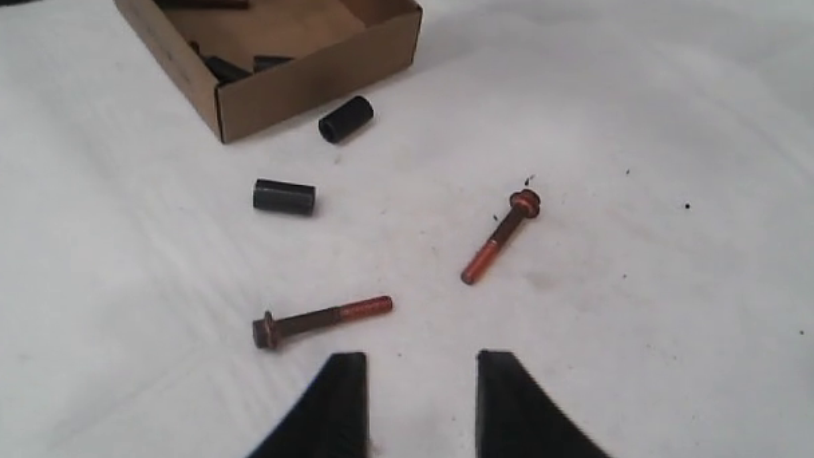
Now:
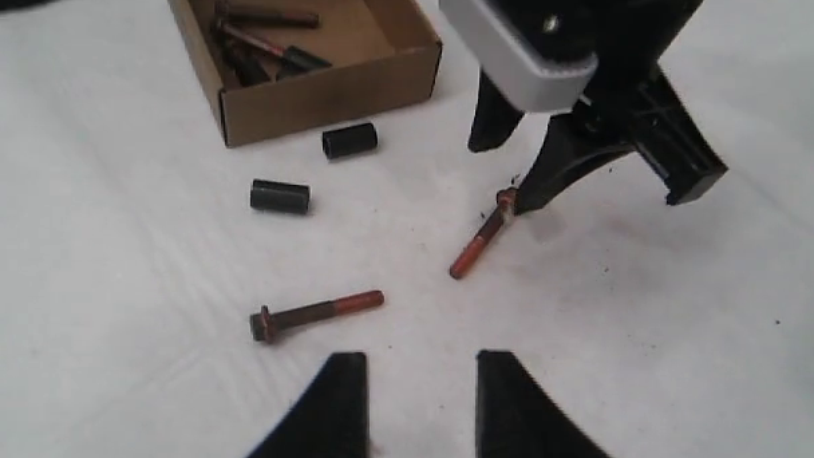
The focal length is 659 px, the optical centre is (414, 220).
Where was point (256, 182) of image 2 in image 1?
[259, 182]
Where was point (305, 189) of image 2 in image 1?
[311, 189]
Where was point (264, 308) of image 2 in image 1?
[267, 314]
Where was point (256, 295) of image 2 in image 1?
[259, 300]
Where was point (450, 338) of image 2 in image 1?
[461, 346]
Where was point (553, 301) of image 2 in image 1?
[569, 309]
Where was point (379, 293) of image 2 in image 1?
[388, 299]
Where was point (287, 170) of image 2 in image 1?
[288, 167]
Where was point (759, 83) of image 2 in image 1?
[780, 81]
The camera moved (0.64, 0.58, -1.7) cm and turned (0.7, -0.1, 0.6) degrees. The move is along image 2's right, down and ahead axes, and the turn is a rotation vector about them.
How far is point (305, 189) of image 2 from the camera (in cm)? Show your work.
Same point in image 1: (311, 189)
Lens distortion: small
Corrected for the turn = (311, 189) rotated by (-0.7, 0.1, -0.6) degrees = (312, 198)
Shift in y = 198 - 189 = 9 px, too small to triangulate
Depth: about 40.0 cm
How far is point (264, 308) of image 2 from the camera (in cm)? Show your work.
Same point in image 1: (267, 314)
Lens distortion: small
Corrected for the turn = (267, 314) rotated by (-0.7, 0.1, -0.6) degrees = (269, 324)
Shift in y = 324 - 308 = 16 px
Pixels from centre = 324 - 220 = 104 px
Depth = (focal length * move down - pixels from centre * move ahead) / shift = (659 * 0.58 - 104 * (-1.7)) / 16 = (382.22 - (-176.8)) / 16 = 559.02 / 16 = 34.9 cm
